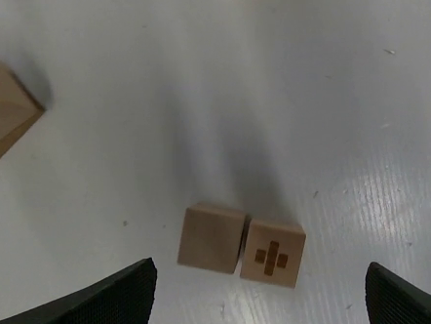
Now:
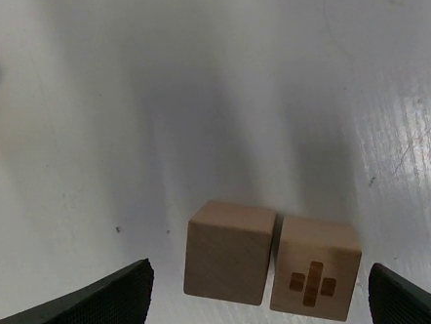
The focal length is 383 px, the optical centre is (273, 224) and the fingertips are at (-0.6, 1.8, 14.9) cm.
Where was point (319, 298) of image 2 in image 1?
[275, 269]
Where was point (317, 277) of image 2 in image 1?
[274, 253]
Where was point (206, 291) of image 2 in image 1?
[194, 261]
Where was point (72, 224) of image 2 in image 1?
[89, 219]
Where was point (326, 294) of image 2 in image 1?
[280, 266]
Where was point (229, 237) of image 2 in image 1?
[214, 221]
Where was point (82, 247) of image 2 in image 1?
[94, 237]
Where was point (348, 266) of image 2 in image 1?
[296, 246]
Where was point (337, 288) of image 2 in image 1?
[288, 262]
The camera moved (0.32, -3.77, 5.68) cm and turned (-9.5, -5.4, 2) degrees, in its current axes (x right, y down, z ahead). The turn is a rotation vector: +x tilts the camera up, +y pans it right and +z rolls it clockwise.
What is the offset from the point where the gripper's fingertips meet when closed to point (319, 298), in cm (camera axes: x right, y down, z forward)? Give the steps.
Same point in image 1: (275, 269)
Lens distortion: small
Corrected for the turn = (275, 269) rotated by (9.5, 5.4, -2) degrees = (312, 205)
Parallax in y = 205 - 298 = -93 px
Pixels from centre = 205 - 224 = -19 px
Depth = (focal length · move down - pixels from centre · move ahead) / parallax = (383 · (-3.77) - (-19) · 5.68) / (-93) = (-1443.91 - (-107.92)) / (-93) = -1335.99 / (-93) = 14.4 cm
Right of the camera = (x - centre x) · depth / focal length = (319 - 273) · 14.4 / 383 = 1.7 cm
Down from the camera = (y - centre y) · depth / focal length = (298 - 224) · 14.4 / 383 = 2.8 cm
Offset = (right, down, depth) - fingertips = (1.7, 2.8, 14.4) - (-0.6, 1.8, 14.9) = (2.3, 1.0, -0.5) cm
Is that point where the fingertips would close? maybe
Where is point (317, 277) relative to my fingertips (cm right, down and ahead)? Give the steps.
Same point in image 1: (274, 253)
Lens distortion: small
Corrected for the turn = (274, 253) rotated by (9.5, 5.4, -2) degrees = (310, 189)
Parallax in y = 189 - 277 = -88 px
Pixels from centre = 189 - 224 = -35 px
Depth = (focal length · move down - pixels from centre · move ahead) / parallax = (383 · (-3.77) - (-35) · 5.68) / (-88) = (-1443.91 - (-198.8)) / (-88) = -1245.11 / (-88) = 14.1 cm
Right of the camera = (x - centre x) · depth / focal length = (317 - 273) · 14.1 / 383 = 1.6 cm
Down from the camera = (y - centre y) · depth / focal length = (277 - 224) · 14.1 / 383 = 2.0 cm
Offset = (right, down, depth) - fingertips = (1.6, 2.0, 14.1) - (-0.6, 1.8, 14.9) = (2.2, 0.2, -0.8) cm
Is that point where the fingertips would close? maybe
